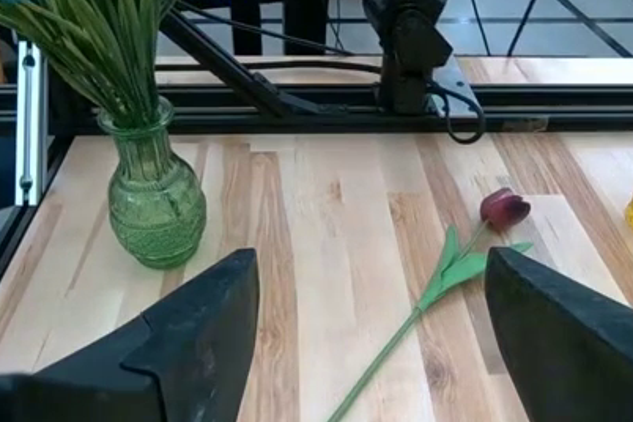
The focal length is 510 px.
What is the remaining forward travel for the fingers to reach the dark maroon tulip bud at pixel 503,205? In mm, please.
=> 314 mm.
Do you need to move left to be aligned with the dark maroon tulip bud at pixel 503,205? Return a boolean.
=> False
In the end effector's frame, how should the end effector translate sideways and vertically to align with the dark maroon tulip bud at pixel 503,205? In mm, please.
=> 143 mm to the right, 117 mm down.
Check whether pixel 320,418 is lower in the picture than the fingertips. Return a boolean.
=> True.
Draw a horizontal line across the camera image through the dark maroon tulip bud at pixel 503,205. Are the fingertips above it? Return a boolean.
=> False.
